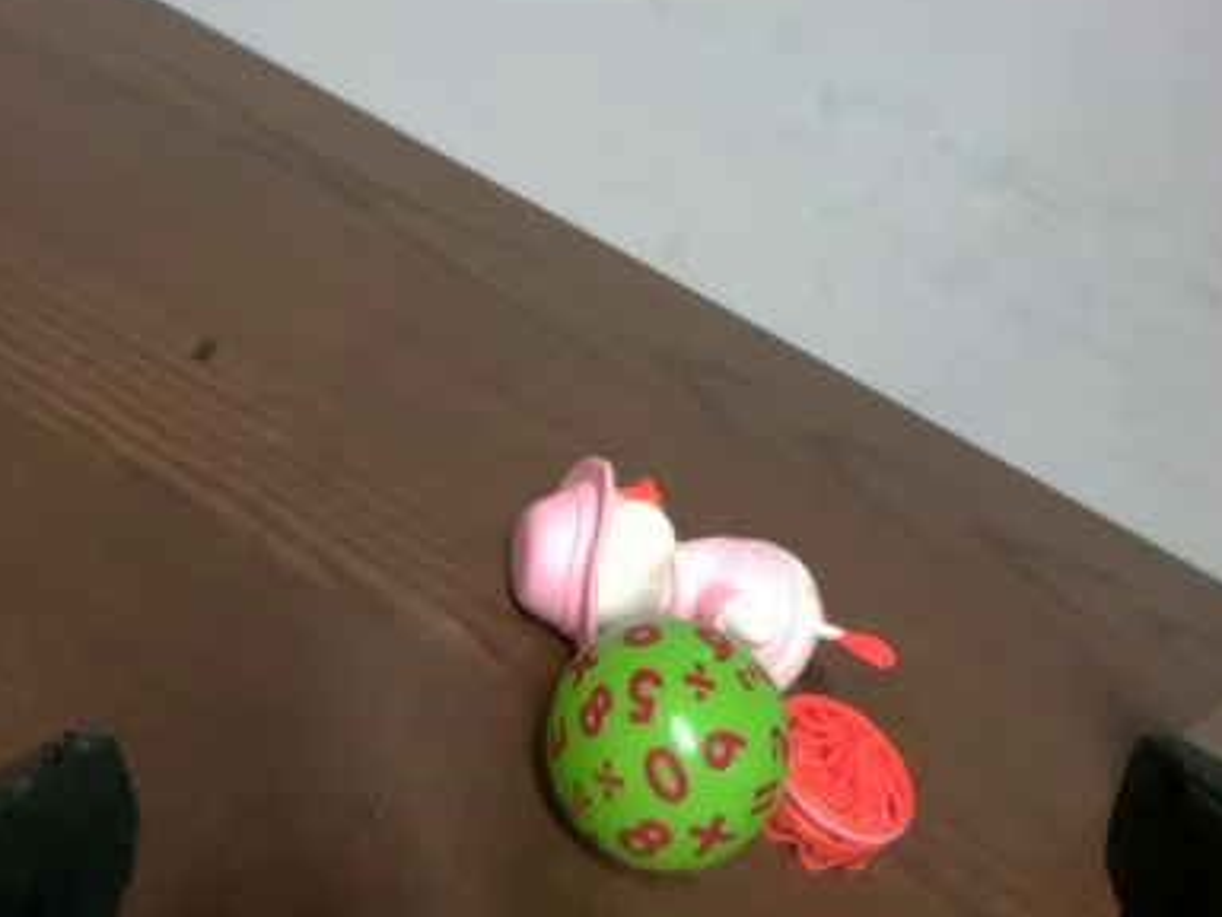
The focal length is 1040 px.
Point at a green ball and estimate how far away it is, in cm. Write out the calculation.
Pixel: (666, 740)
Edge pixels: (666, 622), (666, 870)
Size in the image = 870 − 622 = 248 px
Actual size ≈ 6.2 cm
Distance from the camera = focal length × actual size ÷ size in the image = 1040 × 6.2 ÷ 248 = 26.0 cm
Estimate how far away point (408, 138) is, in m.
0.615
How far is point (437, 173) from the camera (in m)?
0.593
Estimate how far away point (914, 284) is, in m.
0.591
